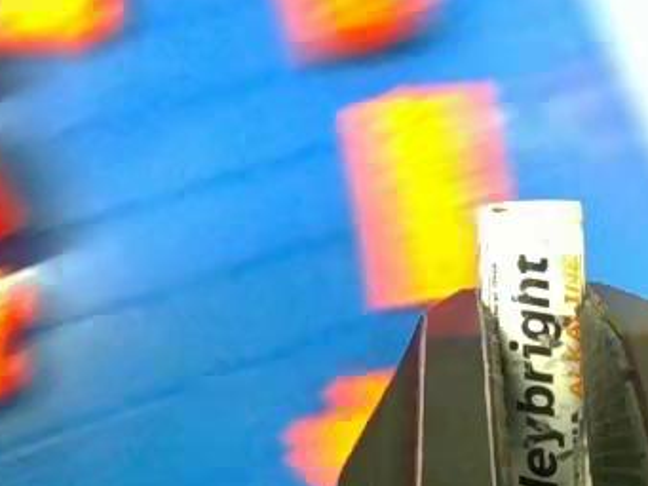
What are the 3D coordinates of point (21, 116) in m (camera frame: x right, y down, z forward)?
(-0.072, -0.031, 0.192)

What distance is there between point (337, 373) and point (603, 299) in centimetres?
10.3

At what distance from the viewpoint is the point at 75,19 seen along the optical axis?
19.7 cm

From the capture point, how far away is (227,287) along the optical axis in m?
0.183

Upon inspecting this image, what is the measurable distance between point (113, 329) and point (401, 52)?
101mm

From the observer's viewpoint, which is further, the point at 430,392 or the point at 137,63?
the point at 137,63

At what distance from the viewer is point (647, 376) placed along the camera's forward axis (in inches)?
2.66

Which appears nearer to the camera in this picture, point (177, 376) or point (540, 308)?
point (540, 308)

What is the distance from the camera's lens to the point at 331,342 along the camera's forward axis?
180 millimetres

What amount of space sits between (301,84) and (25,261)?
0.258ft

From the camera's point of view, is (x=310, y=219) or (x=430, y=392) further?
(x=310, y=219)

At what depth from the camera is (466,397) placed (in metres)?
0.069

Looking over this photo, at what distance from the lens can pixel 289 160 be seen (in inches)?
7.55

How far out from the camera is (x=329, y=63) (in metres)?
0.198

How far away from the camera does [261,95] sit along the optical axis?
0.195m

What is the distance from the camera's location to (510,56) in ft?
0.657

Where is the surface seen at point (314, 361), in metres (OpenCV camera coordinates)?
(-0.002, 0.028, 0.179)

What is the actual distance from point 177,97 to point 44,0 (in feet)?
0.135

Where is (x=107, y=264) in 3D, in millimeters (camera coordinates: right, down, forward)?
(-50, 5, 184)

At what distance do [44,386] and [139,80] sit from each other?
7.7 cm
